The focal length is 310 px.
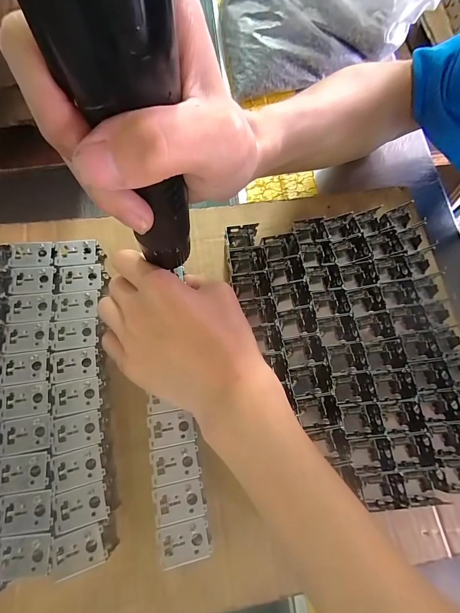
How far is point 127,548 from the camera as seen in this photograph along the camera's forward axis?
0.717 feet

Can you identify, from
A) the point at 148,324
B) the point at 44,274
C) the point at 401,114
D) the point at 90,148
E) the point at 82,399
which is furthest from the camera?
the point at 401,114

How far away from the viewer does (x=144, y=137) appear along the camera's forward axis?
0.322 feet

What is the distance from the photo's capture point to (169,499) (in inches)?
8.01

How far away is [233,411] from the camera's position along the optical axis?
180 mm

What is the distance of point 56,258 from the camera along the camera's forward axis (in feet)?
0.83

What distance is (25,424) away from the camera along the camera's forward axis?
0.21m

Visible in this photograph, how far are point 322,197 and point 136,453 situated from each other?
0.29 metres

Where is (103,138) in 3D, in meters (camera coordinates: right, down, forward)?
(-0.041, -0.055, 0.102)

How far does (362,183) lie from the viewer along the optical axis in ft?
1.16

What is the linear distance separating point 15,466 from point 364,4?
1.817 ft

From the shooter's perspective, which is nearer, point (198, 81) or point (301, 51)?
point (198, 81)

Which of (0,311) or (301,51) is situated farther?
(301,51)

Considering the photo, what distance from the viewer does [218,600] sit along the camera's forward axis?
0.21 metres

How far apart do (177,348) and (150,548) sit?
15.1 cm

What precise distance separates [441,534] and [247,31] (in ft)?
1.72

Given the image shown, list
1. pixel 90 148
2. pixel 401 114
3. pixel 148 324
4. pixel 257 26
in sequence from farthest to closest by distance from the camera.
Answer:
pixel 257 26
pixel 401 114
pixel 148 324
pixel 90 148

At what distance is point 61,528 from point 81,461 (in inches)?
1.50

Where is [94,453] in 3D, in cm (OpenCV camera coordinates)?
(-9.0, 9.8, 20.9)

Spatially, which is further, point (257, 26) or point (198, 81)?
point (257, 26)

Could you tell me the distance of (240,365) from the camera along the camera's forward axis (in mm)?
188

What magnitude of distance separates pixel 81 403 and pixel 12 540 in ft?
0.28

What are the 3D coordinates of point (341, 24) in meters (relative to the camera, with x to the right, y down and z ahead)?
(0.128, -0.325, 0.361)
